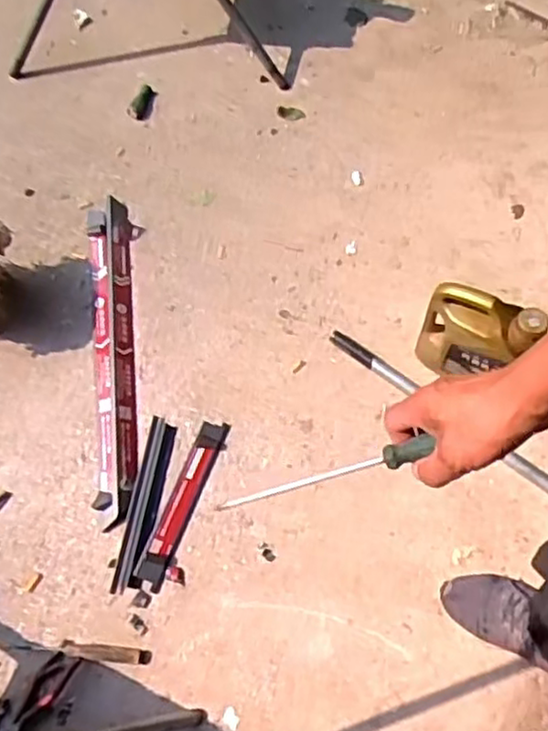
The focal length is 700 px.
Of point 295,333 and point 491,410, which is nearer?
point 491,410

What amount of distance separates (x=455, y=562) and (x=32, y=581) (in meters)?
0.727

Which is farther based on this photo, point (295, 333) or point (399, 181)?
point (399, 181)

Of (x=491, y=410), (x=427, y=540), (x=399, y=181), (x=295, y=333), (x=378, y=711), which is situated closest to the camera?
(x=491, y=410)

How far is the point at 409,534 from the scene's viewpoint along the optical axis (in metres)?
1.261

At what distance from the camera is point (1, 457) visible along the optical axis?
1.307m

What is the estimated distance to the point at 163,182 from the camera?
152.7 cm

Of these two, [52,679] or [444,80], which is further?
[444,80]

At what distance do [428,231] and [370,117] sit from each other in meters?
0.327

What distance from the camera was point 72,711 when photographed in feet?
3.805

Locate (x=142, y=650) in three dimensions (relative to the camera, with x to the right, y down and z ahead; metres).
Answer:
(-0.215, 0.459, 1.188)

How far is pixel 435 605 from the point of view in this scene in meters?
1.205

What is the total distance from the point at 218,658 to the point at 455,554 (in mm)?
436

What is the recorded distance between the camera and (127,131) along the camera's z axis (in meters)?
1.553

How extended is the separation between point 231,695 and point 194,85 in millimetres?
1277

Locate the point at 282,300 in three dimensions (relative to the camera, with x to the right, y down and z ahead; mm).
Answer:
(17, -139, 1439)

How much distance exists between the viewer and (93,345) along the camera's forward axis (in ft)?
4.515

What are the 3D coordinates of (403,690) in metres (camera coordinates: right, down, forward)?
(0.206, 0.508, 1.154)

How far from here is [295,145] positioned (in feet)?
5.128

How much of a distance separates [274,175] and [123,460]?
0.708 meters

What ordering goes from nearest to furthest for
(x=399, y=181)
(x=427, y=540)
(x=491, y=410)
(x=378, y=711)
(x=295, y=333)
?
1. (x=491, y=410)
2. (x=378, y=711)
3. (x=427, y=540)
4. (x=295, y=333)
5. (x=399, y=181)

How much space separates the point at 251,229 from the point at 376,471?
0.582 metres

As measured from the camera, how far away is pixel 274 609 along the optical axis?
120.8 cm
